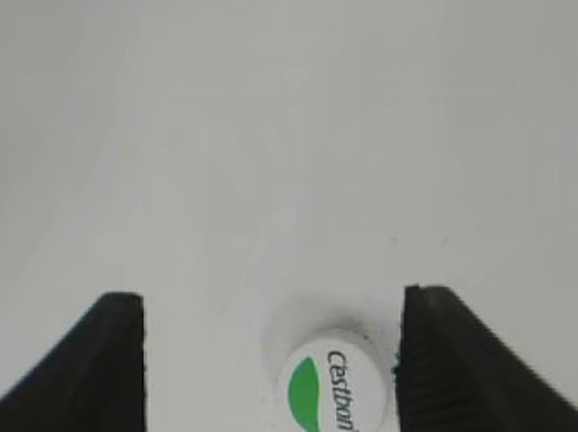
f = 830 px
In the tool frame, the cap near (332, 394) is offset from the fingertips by 1.7 cm to the right, 7.1 cm down and 7.6 cm forward.
